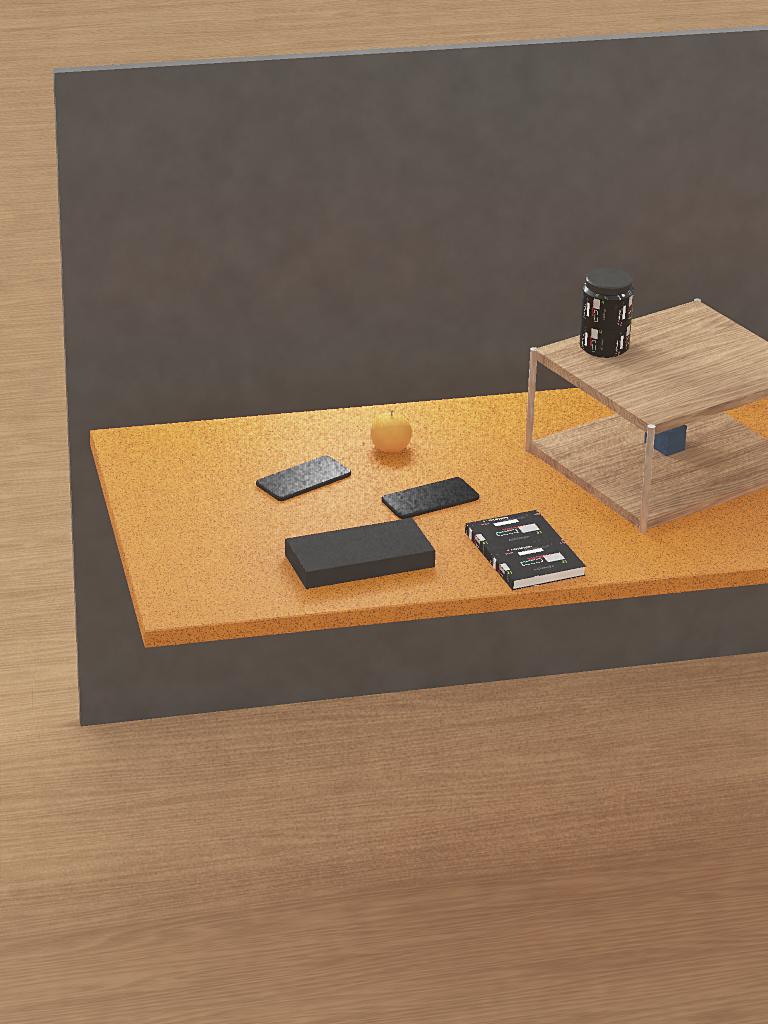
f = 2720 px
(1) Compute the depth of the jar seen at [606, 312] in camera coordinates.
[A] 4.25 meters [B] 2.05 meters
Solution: [A] 4.25 meters
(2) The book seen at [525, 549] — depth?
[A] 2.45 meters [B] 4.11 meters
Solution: [B] 4.11 meters
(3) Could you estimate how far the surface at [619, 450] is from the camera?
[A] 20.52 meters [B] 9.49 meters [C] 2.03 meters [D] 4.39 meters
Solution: [D] 4.39 meters
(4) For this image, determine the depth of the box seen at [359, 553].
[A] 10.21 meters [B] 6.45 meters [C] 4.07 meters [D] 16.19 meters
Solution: [C] 4.07 meters
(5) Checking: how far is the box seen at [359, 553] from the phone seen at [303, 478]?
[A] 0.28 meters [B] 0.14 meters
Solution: [A] 0.28 meters
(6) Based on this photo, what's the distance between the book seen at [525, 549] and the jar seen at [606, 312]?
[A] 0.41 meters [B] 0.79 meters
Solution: [A] 0.41 meters
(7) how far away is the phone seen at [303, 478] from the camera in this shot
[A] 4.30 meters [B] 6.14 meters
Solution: [A] 4.30 meters
